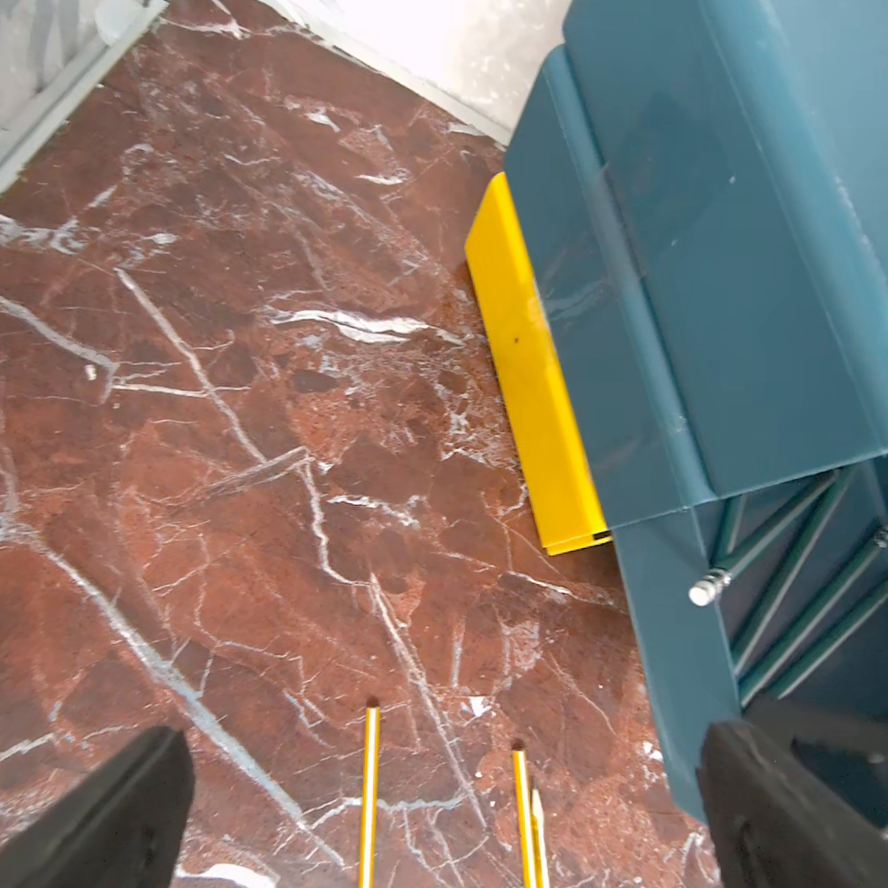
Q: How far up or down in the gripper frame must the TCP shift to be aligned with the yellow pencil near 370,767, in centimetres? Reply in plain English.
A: On the wrist cam picture, the yellow pencil near 370,767 is away from where the fingers aim, vertically, by 17.8cm down.
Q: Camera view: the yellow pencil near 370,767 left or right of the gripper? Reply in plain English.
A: From the hand's current position, the yellow pencil near 370,767 is to the left.
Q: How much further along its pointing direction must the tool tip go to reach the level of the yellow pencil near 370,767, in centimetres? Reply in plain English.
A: Ignoring sideways offset, the yellow pencil near 370,767 is ahead of the fingertips along the gripper's pointing direction by 11.8cm.
